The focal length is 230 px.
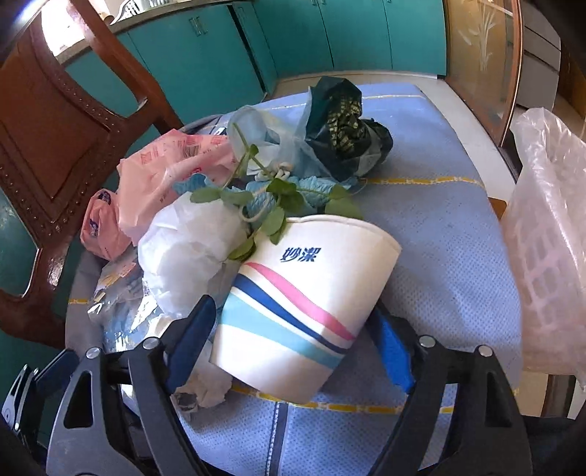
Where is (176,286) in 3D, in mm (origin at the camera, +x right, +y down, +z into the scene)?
(-56, 24, 99)

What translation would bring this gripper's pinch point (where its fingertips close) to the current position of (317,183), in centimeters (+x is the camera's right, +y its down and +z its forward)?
(1.6, -7.0, 0.6)

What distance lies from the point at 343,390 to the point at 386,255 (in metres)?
0.07

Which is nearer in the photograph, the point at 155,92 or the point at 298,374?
the point at 298,374

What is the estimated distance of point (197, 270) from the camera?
0.343 feet

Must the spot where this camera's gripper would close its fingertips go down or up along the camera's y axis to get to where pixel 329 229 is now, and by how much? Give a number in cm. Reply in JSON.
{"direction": "up", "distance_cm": 4.0}

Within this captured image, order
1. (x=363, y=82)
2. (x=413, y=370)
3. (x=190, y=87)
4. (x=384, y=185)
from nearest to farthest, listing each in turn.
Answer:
1. (x=413, y=370)
2. (x=384, y=185)
3. (x=190, y=87)
4. (x=363, y=82)

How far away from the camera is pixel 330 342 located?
8.2 centimetres

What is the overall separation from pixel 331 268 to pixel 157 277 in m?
0.08

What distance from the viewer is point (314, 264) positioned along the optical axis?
9.3 cm

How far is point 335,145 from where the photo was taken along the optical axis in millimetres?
132

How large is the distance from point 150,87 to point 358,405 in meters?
0.46

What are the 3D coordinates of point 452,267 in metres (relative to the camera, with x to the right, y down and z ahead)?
(0.100, 0.018, 0.111)

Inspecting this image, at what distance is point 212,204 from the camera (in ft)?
0.40

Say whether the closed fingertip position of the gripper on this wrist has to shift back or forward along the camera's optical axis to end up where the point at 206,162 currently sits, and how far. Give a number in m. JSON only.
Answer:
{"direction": "forward", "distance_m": 0.040}

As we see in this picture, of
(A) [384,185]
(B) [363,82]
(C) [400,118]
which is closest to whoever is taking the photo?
(A) [384,185]

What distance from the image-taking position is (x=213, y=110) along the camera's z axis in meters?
0.82

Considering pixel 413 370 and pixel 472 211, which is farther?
pixel 472 211

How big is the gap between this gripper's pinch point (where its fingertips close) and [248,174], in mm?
97

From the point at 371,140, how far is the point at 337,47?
5.230ft

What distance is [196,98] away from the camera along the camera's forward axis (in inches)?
27.86

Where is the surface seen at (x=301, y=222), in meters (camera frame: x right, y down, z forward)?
(0.005, -0.007, 0.108)

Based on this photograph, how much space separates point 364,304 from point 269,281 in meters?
0.04

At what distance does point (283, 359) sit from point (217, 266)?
0.189 ft

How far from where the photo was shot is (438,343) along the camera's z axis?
6.6 centimetres

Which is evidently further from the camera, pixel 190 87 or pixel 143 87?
pixel 190 87

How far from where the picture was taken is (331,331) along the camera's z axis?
0.08 m
